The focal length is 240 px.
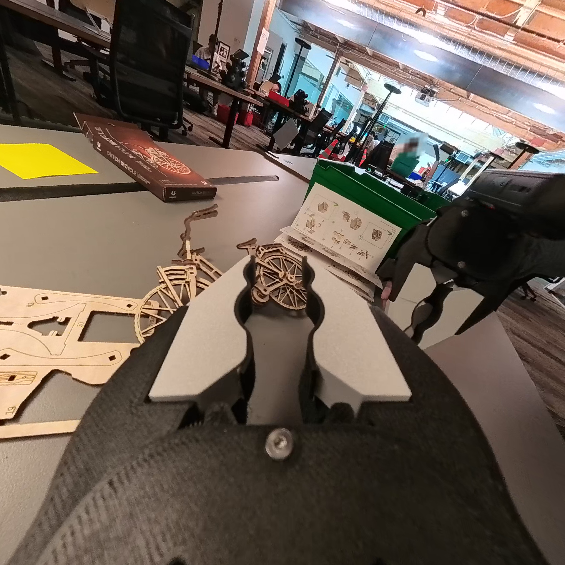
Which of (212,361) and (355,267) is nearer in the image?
(212,361)

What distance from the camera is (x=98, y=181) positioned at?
0.289m

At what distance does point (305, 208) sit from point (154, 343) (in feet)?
1.215

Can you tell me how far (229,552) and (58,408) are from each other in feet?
0.449

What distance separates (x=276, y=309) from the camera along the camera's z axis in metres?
0.243

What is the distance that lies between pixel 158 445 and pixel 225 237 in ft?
0.906

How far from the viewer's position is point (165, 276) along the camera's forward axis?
18.1cm

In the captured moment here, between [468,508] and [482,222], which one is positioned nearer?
[468,508]

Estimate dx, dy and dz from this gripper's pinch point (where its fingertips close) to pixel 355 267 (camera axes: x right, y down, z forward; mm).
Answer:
(105, -6, 190)

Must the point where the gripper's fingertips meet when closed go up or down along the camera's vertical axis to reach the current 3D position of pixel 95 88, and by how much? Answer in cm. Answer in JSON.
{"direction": "up", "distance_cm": 120.8}

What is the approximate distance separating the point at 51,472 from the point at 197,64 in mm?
5165

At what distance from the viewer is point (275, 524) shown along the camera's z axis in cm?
4.0

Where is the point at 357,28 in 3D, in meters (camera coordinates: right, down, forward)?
(1.496, -5.064, 4.735)

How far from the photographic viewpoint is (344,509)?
0.042 metres

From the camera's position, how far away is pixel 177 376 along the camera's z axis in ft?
0.222

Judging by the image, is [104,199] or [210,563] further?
[104,199]

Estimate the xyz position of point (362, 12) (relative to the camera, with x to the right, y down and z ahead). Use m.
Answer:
(1.502, -5.091, 4.474)

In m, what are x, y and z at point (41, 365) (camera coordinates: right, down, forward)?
(-0.131, 0.045, 0.129)

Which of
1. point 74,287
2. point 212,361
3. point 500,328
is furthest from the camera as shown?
point 500,328

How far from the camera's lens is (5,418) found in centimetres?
10.9

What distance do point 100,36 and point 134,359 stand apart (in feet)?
7.975

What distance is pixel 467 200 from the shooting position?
0.199 meters

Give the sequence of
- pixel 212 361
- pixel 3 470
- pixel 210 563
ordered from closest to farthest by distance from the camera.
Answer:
pixel 210 563 → pixel 212 361 → pixel 3 470

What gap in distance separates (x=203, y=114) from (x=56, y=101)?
9.617 ft

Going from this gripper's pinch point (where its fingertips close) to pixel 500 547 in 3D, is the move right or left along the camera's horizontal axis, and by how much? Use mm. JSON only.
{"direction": "right", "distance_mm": 35}

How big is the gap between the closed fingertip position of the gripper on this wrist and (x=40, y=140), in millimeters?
386

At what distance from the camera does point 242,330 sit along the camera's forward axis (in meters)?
0.083
